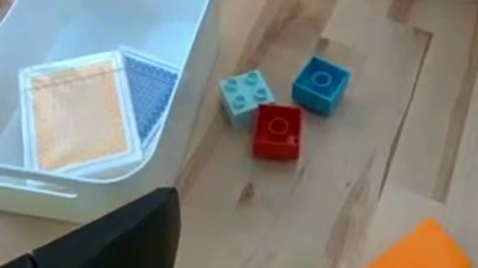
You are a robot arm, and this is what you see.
Q1. Does the blue small brick @ (321, 83) span less than 2 cm in width? Reply YES or NO.
A1. NO

Q2. Which horizontal direction should the blue small brick @ (321, 83) be moved so that it is in the centre of the image, not off to one side?
A2. left

